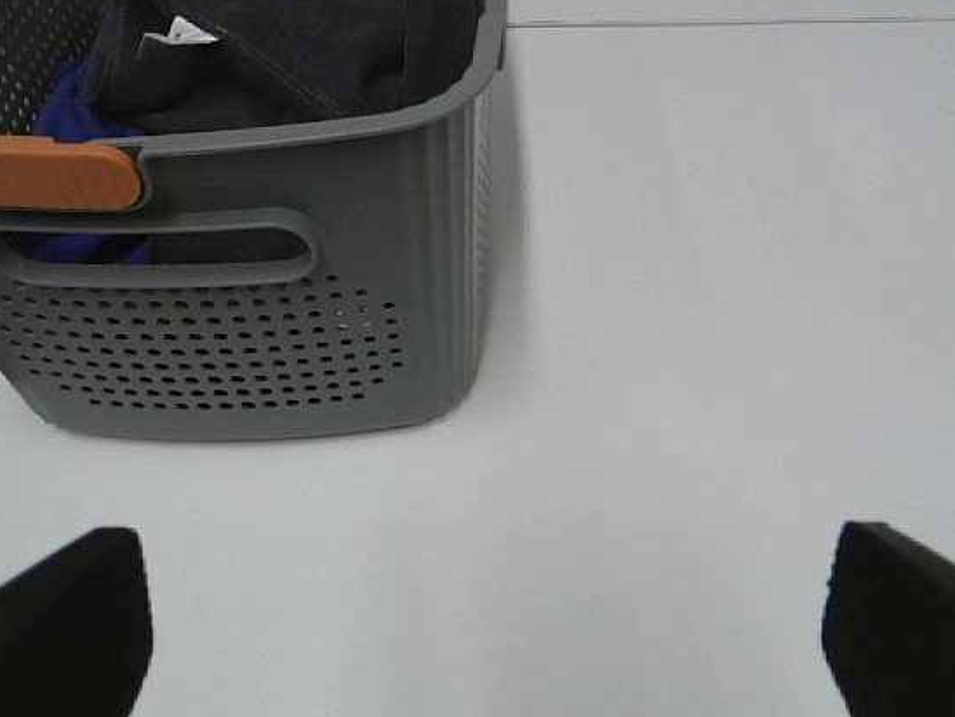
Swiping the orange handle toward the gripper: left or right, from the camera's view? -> right
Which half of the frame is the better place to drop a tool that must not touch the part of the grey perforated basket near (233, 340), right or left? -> right
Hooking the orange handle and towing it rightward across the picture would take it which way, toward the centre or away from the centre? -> toward the centre
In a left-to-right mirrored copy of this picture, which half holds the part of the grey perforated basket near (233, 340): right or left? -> right
